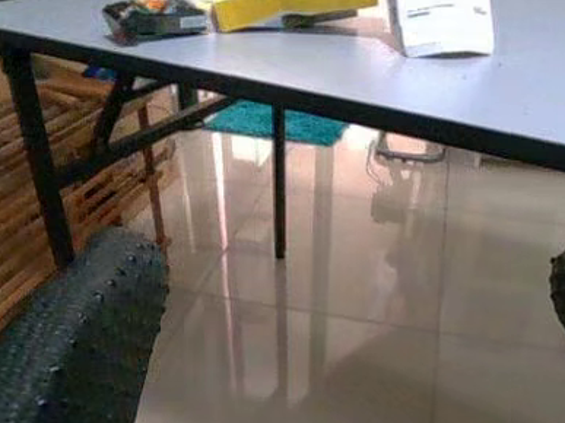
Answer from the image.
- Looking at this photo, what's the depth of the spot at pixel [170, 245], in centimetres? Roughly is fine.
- About 145 cm.
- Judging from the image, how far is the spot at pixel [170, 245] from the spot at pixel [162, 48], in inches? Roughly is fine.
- About 37 in.
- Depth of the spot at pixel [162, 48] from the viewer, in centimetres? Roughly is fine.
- About 55 cm.
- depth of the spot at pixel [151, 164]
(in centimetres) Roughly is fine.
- About 124 cm.
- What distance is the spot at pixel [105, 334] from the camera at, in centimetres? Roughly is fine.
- About 8 cm.
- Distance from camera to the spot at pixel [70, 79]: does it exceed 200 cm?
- No.
